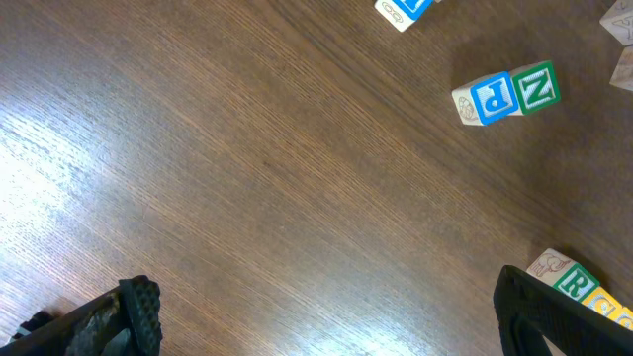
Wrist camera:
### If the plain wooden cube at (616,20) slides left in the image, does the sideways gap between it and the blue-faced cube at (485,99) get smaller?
Yes.

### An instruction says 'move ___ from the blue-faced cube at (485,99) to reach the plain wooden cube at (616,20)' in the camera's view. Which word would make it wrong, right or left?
Left.

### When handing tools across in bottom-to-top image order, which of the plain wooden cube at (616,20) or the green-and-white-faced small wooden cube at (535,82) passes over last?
The plain wooden cube.

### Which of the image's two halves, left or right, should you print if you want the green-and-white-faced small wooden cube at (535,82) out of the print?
Left.

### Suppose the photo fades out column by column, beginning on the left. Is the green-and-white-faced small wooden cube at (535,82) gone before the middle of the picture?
No.

